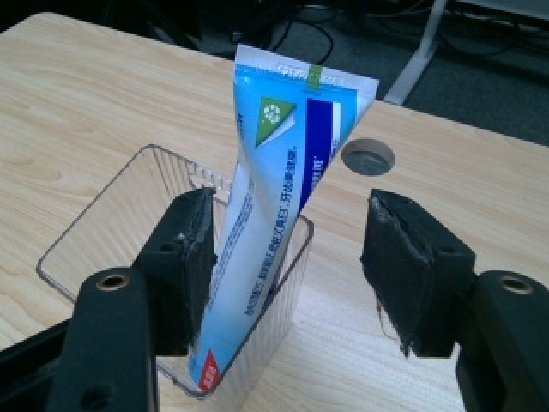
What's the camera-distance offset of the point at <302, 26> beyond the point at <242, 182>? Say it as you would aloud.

sixty inches

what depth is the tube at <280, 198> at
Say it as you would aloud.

five inches

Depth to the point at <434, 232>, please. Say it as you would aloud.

three inches

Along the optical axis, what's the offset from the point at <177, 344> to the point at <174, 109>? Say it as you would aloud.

thirteen inches

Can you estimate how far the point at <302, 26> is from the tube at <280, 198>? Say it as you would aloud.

sixty-nine inches

